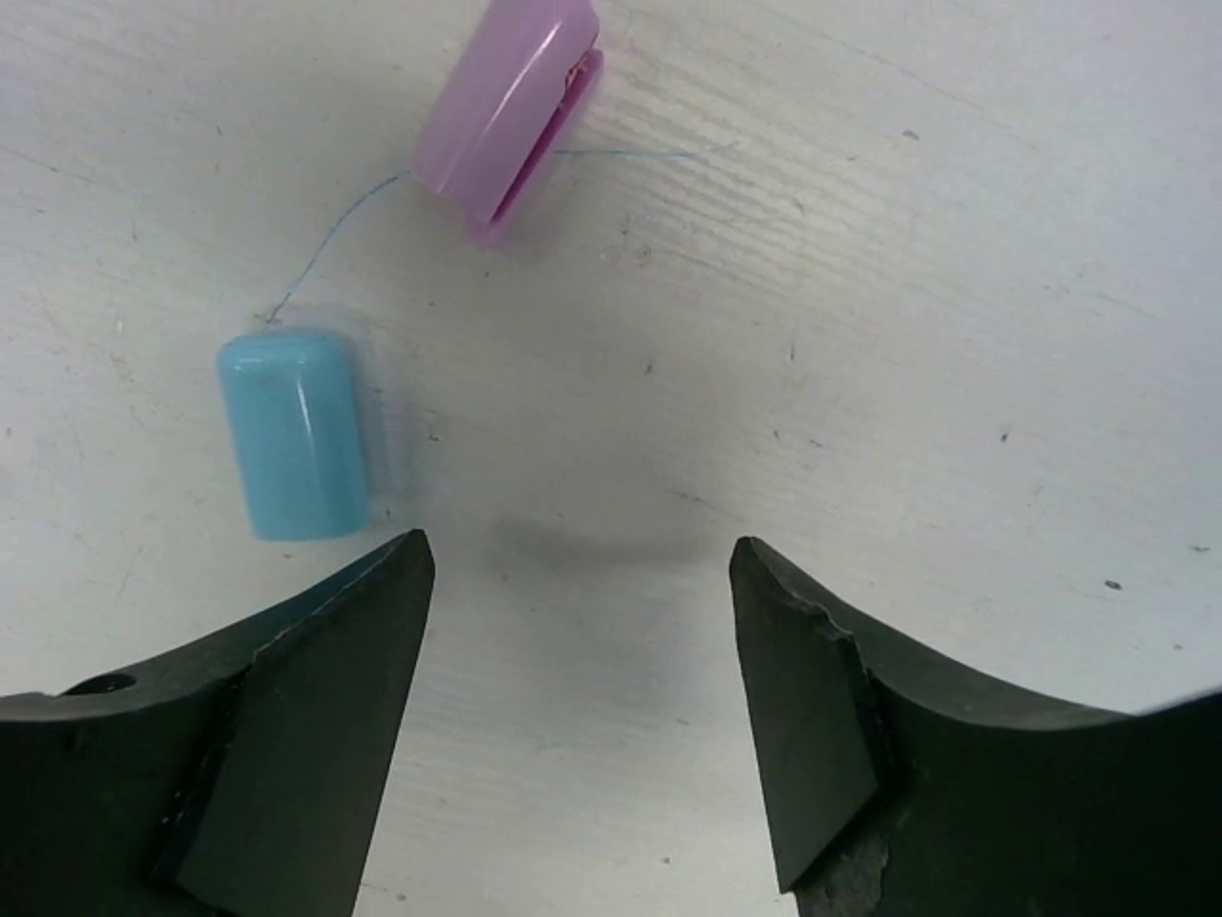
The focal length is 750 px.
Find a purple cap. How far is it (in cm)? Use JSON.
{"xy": [527, 65], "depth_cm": 11.9}
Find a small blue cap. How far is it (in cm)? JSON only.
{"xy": [287, 383], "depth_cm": 14.0}
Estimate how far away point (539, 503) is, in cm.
16.6
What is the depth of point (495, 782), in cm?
19.0
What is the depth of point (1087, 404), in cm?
16.5
